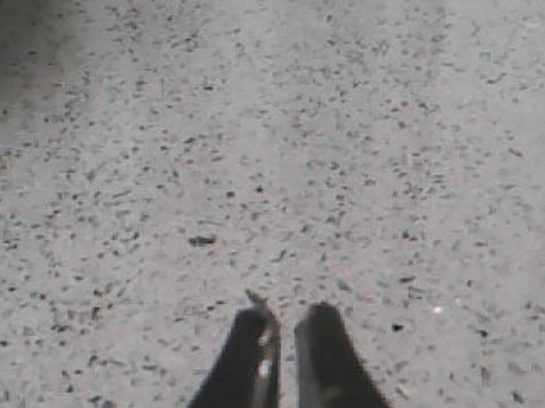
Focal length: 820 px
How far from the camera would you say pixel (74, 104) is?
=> 236 mm
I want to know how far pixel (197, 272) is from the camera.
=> 186 mm
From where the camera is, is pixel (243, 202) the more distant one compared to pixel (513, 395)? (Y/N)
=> Y
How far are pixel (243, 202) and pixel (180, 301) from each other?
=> 34 mm
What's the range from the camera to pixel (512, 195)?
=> 206 mm
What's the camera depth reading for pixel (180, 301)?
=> 180 mm
